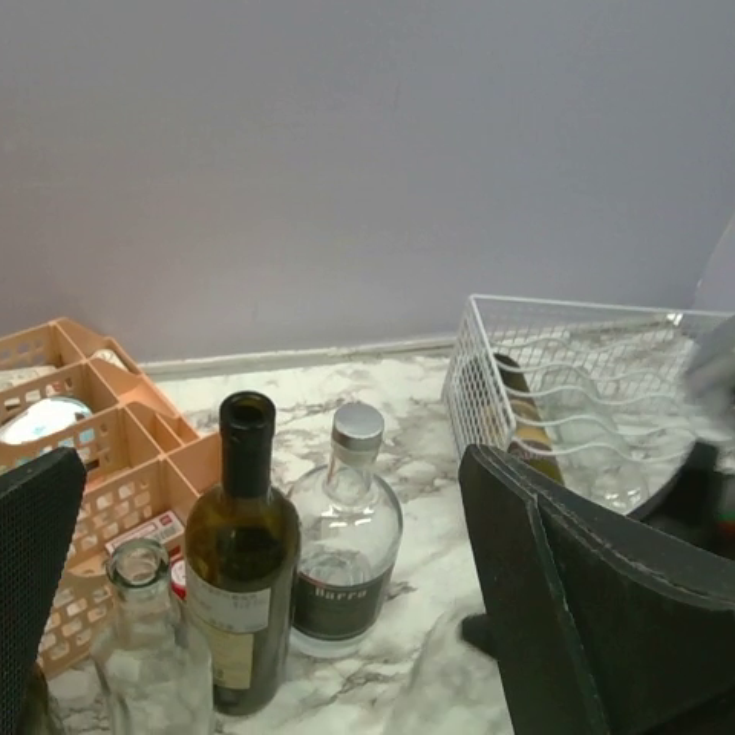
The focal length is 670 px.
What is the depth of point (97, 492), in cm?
55.8
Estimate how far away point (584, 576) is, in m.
0.09
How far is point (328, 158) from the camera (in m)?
0.71
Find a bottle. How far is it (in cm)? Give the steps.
Pixel: (241, 529)
Opposite edges: (186, 550), (297, 556)
Apparent span = √((297 − 186)² + (556 − 550)²) = 111 px
True span ≈ 6.7 cm
Depth = focal length × true span / apparent span = 670 × 6.7 / 111 = 40.4 cm
